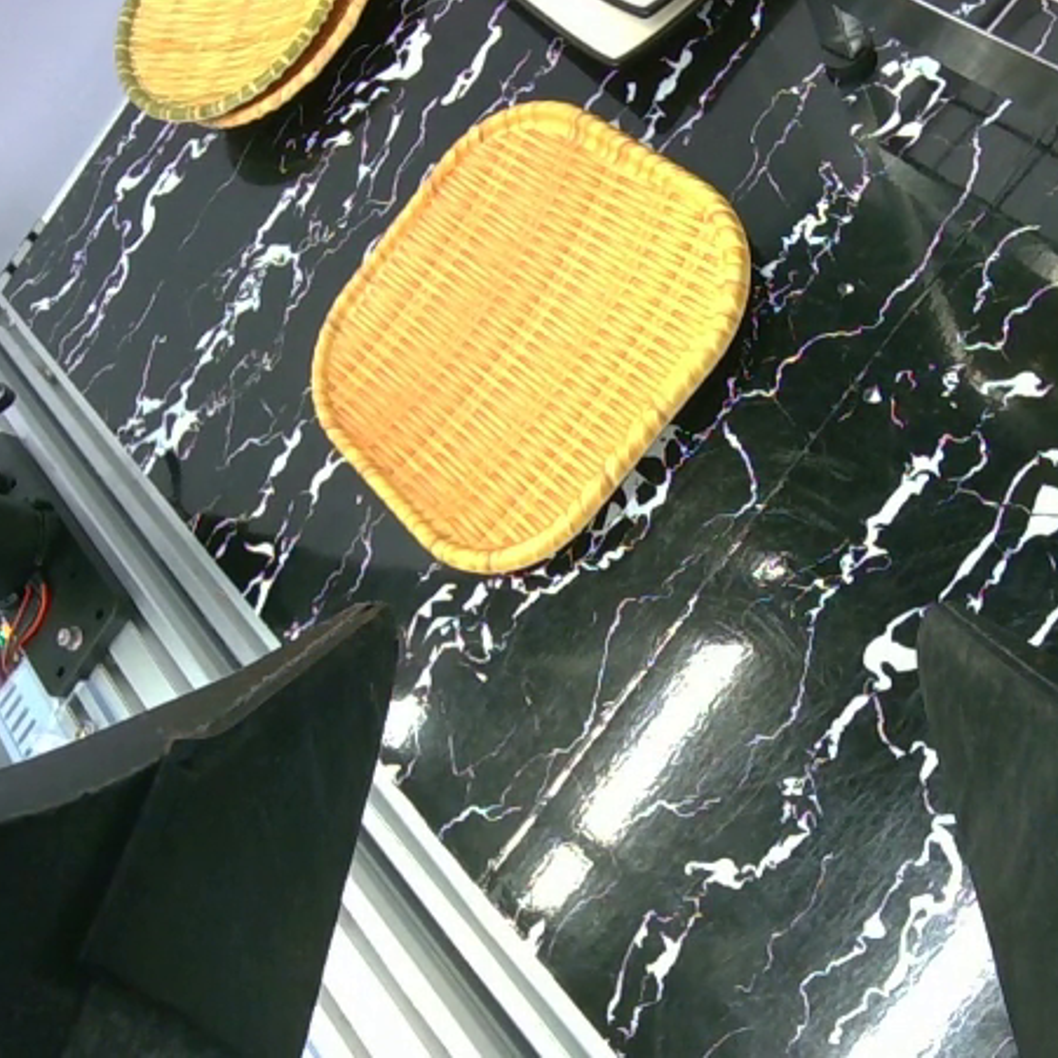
With the gripper camera fixed, should the round wicker plate located at <226, 8> be shifted right or left to centre it horizontally? Answer: Right.
right or left: where does the round wicker plate located at <226, 8> have to go to get to the orange-tan woven plate located at <550, 296>? Answer: Right.
Is the orange-tan woven plate located at <550, 296> too wide to fit in the gripper, which opens to 40 centimeters? Answer: No.
To get the round wicker plate located at <226, 8> onto the orange-tan woven plate located at <550, 296>, is the required image direction down or up? Answer: Down.
